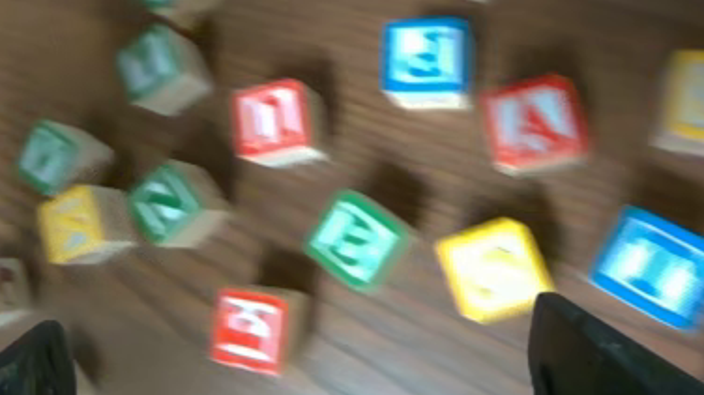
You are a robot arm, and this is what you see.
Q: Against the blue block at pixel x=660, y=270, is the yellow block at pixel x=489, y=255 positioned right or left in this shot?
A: left
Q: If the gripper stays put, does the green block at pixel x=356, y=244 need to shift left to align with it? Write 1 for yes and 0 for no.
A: 1
